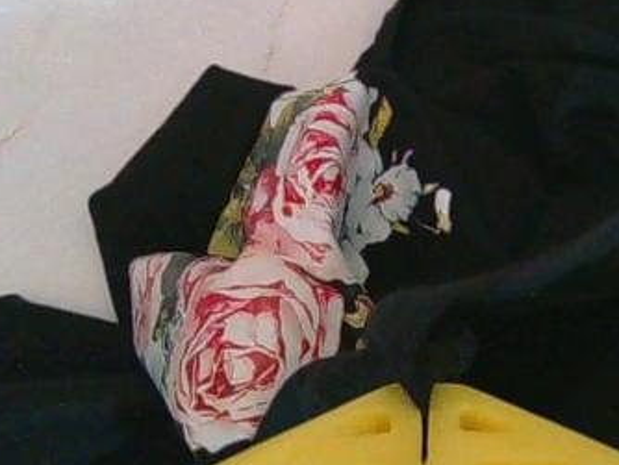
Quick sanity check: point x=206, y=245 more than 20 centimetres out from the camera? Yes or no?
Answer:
Yes
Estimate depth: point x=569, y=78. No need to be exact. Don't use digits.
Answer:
Thirty-one centimetres
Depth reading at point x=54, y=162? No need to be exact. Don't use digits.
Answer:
Thirty-six centimetres
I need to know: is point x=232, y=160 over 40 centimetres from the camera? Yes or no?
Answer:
No
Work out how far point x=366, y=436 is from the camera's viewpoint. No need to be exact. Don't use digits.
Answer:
Eight centimetres
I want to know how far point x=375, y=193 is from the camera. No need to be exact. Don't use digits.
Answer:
Twenty-nine centimetres
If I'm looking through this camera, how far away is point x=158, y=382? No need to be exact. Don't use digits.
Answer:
Twenty-five centimetres
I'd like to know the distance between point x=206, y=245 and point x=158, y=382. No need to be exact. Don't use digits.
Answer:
Eight centimetres
